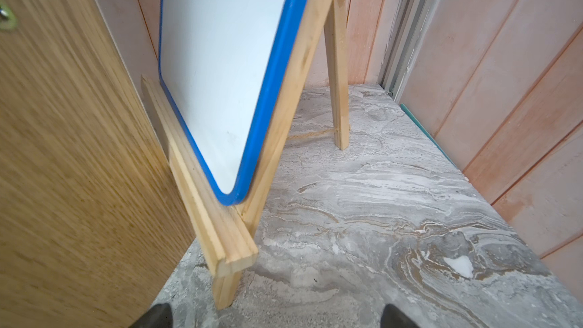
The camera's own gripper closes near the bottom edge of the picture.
How far is the whiteboard at (x=218, y=77) laterally from where the fingertips are? Tell me briefly.
3.3 centimeters left to line up with the whiteboard at (x=218, y=77).
How much more must the gripper move forward for its fingers to be level with the whiteboard at (x=218, y=77)? Tell me briefly.
Still 7.0 centimeters.
In the wrist camera, up or down from the end effector centerline, how far is the whiteboard at (x=218, y=77)? Tell me briefly.
Just 8.4 centimeters up.
